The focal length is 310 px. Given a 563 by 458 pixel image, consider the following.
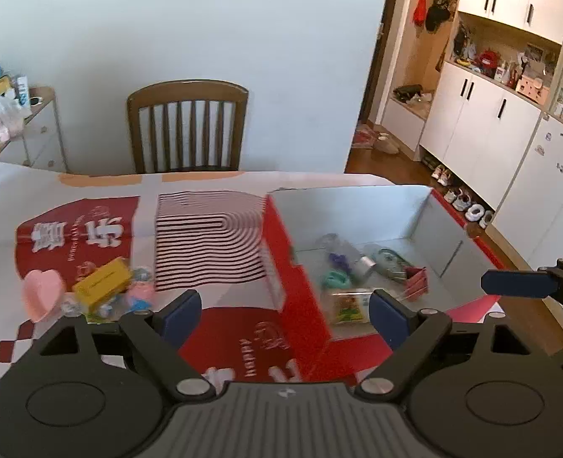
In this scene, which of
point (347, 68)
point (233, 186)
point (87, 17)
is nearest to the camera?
point (233, 186)

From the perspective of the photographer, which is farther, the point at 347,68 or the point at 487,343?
the point at 347,68

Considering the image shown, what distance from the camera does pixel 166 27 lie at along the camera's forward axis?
0.872 metres

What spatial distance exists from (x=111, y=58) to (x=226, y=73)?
17.43 inches

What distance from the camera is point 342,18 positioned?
1.002m

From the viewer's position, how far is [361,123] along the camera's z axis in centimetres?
298.7

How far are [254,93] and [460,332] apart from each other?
1.197m

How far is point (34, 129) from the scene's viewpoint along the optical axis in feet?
2.435

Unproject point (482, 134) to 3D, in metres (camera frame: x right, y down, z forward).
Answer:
(1.419, -0.655, 1.814)

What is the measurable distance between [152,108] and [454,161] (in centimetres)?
213.6

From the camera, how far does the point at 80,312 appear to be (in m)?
0.305

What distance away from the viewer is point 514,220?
164.6cm

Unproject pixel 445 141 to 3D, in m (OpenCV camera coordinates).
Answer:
(1.305, -0.686, 2.177)

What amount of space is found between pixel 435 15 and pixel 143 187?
305.0 cm

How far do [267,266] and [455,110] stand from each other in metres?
2.299

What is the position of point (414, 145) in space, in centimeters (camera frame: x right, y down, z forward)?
(119.2, -74.4, 256.5)

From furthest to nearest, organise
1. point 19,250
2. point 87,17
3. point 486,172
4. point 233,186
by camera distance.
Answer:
point 486,172 → point 87,17 → point 233,186 → point 19,250

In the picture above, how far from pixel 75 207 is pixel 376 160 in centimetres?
244.9

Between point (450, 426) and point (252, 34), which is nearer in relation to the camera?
point (450, 426)

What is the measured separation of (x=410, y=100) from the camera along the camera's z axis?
258.5 cm

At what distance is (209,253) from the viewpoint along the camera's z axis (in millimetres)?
434

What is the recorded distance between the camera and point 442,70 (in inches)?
80.64
